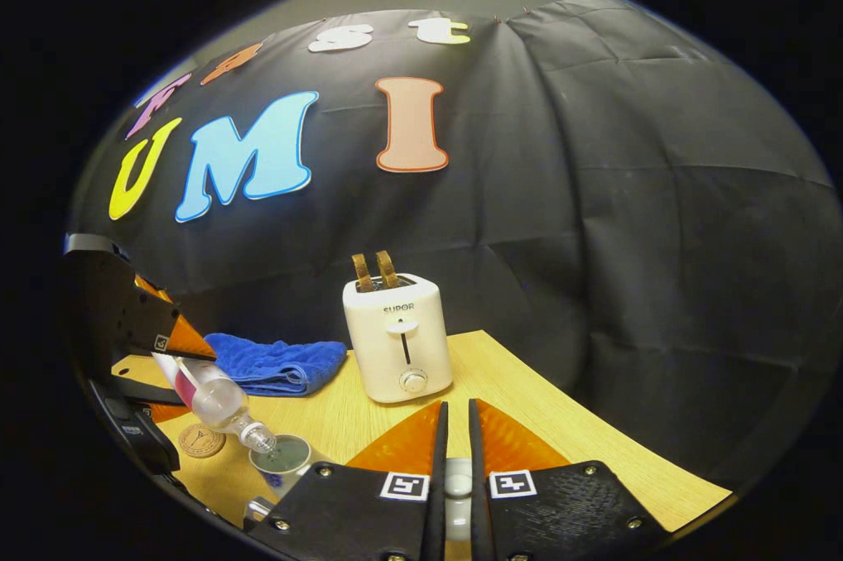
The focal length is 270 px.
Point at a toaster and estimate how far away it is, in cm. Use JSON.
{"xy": [397, 327], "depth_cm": 30.1}
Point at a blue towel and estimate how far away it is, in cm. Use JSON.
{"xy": [278, 371], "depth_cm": 34.0}
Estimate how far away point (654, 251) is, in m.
0.363
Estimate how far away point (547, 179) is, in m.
0.509
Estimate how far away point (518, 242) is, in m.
0.564
